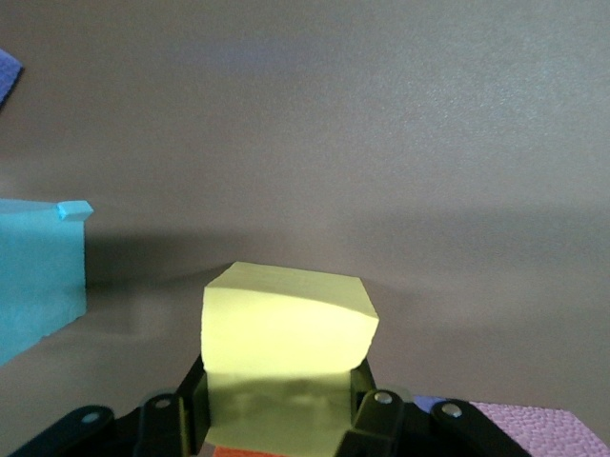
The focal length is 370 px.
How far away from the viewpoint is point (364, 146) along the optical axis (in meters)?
0.18

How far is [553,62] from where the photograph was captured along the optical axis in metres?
0.17

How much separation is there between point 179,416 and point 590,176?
209 mm

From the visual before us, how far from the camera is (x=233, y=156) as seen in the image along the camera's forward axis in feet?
0.60

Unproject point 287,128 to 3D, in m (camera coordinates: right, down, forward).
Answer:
(-0.010, -0.050, 0.180)

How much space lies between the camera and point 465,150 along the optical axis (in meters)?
0.18

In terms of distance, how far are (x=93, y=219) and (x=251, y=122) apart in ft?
0.31

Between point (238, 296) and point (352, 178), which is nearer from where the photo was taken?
point (238, 296)

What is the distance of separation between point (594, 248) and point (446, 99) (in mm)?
108

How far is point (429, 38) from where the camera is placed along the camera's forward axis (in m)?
0.17

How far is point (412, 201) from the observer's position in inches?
7.27

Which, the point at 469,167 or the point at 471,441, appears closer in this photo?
the point at 471,441

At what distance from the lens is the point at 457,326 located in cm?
19.4

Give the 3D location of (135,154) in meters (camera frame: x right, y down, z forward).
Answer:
(-0.086, -0.038, 0.184)

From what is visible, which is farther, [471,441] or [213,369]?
[213,369]

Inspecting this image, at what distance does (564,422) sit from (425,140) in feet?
0.53

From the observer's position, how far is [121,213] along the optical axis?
0.618 ft

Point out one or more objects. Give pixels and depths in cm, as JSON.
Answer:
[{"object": "yellow block", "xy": [285, 347], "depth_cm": 12.9}]
